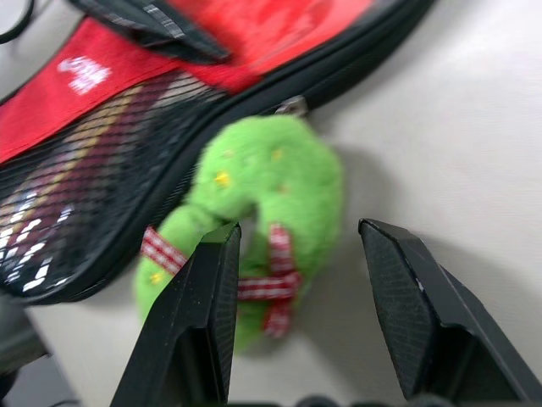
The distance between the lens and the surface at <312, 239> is 9.7 cm.
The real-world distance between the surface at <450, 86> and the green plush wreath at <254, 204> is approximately 7.9 cm.
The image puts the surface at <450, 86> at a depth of 11.2 cm.
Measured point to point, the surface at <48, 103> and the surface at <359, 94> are 14.0 cm apart.
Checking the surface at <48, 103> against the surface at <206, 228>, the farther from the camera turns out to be the surface at <48, 103>.
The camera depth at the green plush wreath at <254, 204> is 10.5 cm.
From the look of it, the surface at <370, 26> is 10.8 cm from the camera.
